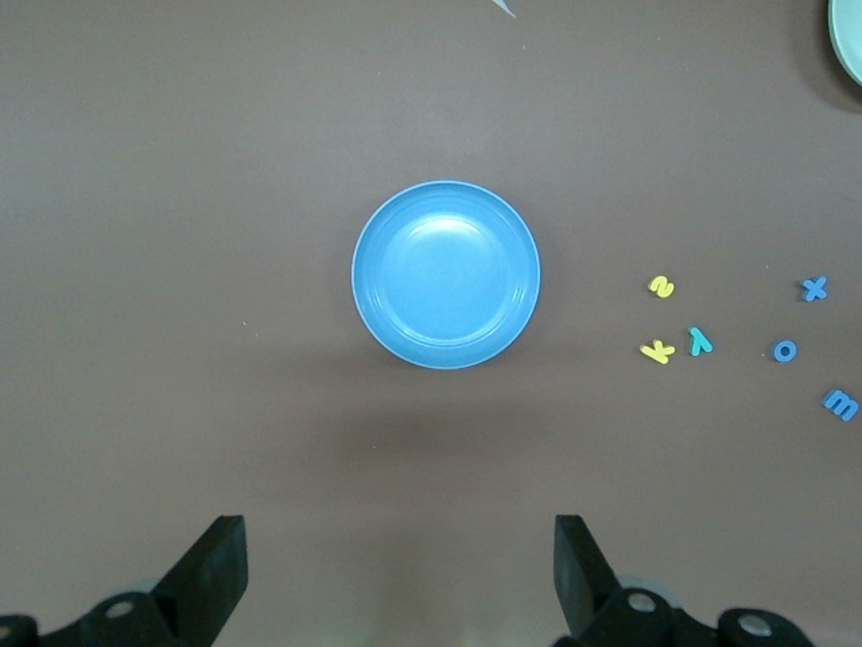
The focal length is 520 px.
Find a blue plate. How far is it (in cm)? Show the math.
Location: (447, 255)
Endpoints: (352, 274), (539, 274)
Apparent size = 539 − 352 = 187 px
Actual size ≈ 19.6 cm
Distance = focal length × actual size / apparent size = 520 × 19.6 / 187 = 54.5 cm
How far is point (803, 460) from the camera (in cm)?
61.1
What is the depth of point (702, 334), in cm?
58.1
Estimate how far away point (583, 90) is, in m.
0.537
